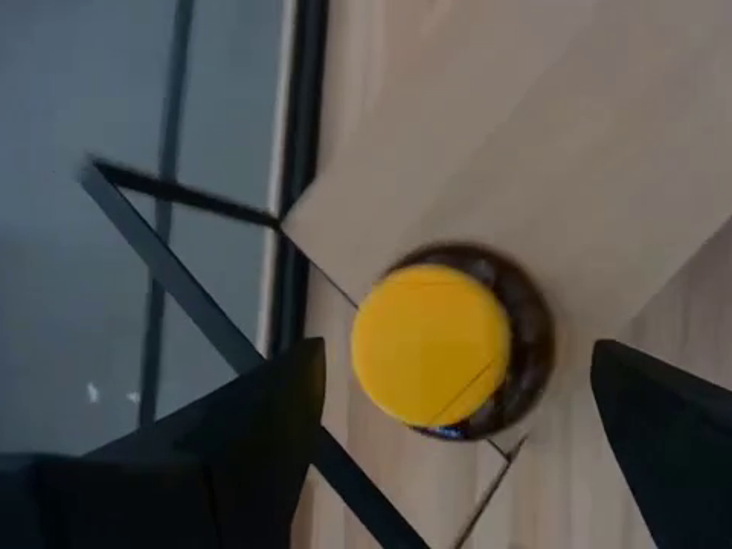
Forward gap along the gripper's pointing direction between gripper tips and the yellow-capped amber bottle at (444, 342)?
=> That'd be 2.6 centimetres.
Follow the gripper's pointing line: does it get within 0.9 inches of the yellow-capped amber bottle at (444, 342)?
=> Yes
